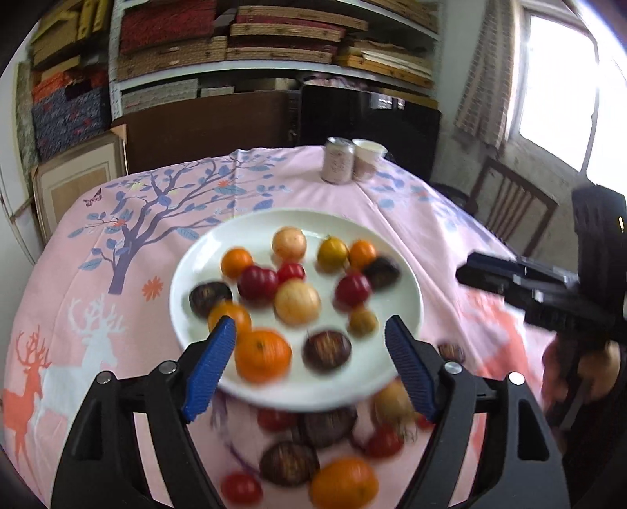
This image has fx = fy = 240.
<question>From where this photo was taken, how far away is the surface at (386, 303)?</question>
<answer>0.250 m</answer>
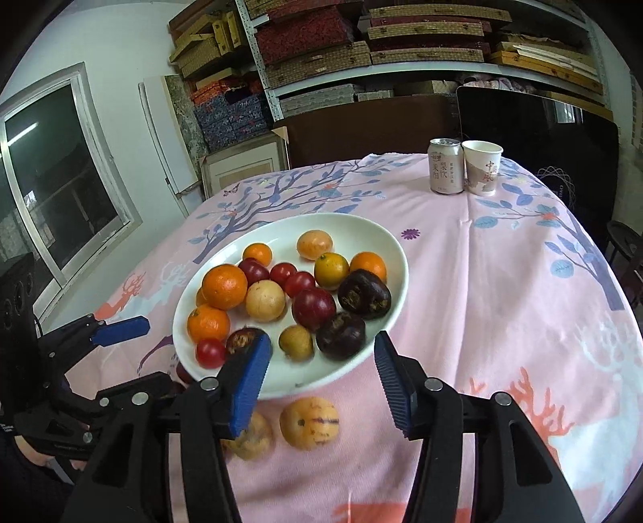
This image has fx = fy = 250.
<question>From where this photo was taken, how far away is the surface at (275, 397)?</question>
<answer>0.150 m</answer>
